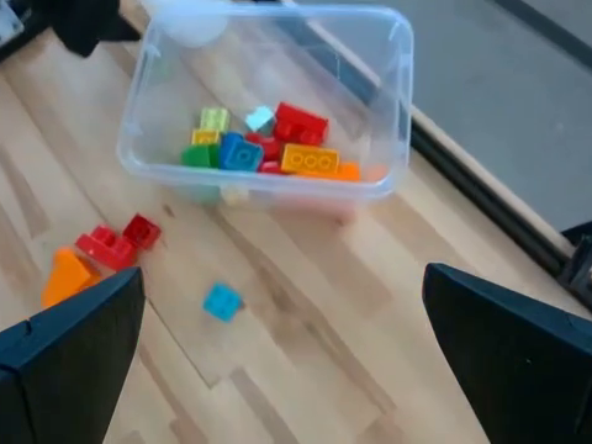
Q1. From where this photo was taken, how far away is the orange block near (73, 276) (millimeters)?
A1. About 457 millimeters.

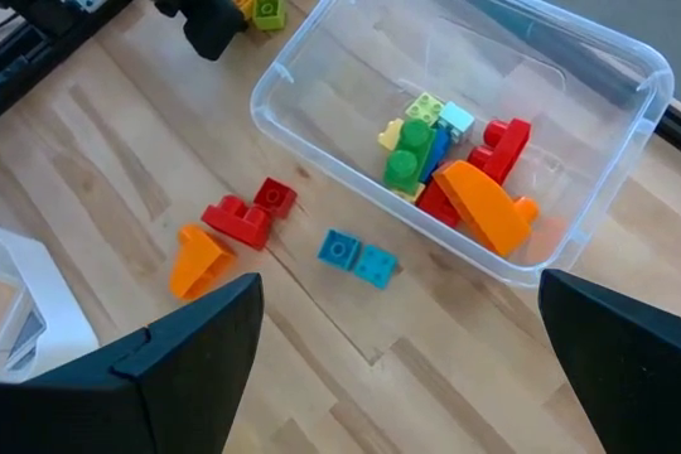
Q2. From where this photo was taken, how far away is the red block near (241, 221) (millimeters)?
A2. About 414 millimeters.

